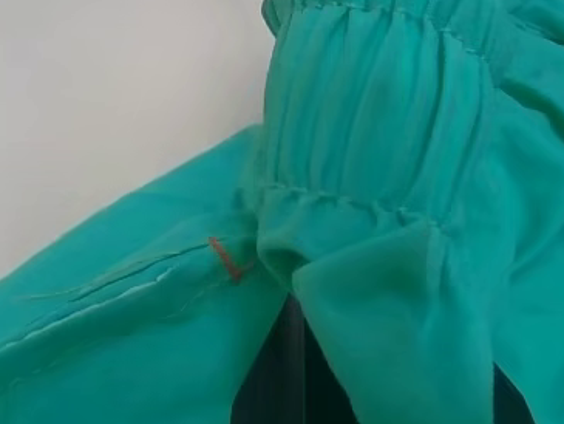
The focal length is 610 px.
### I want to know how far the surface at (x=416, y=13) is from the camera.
Roughly 7.3 centimeters

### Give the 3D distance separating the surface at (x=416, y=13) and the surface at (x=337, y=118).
Roughly 1.6 centimeters

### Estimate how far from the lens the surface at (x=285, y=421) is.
Roughly 6.2 centimeters

